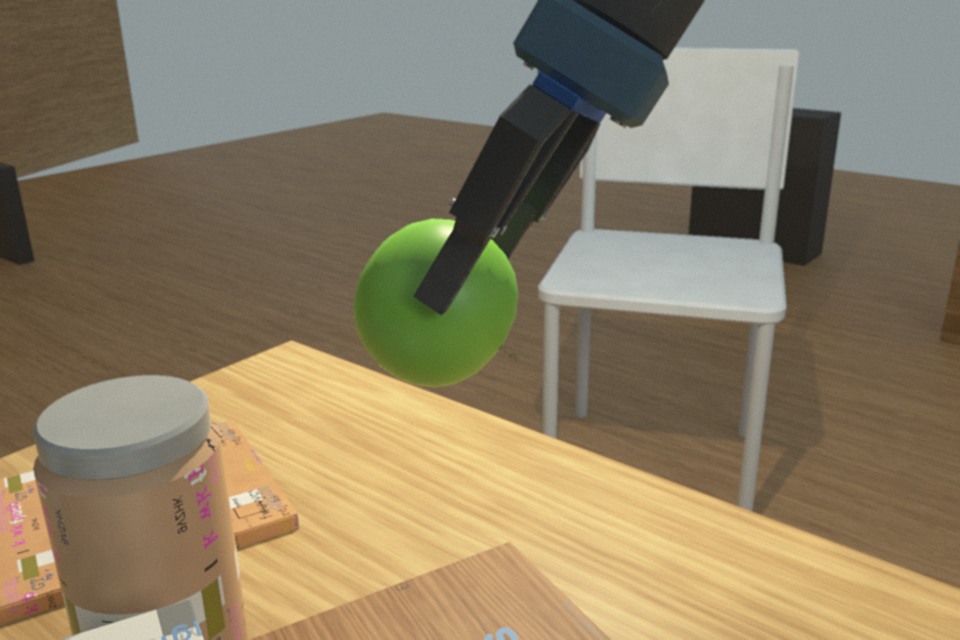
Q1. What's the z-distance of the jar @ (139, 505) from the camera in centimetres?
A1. 37.1

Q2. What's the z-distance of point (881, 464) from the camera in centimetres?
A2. 190.8

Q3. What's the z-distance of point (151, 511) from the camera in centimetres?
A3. 37.4

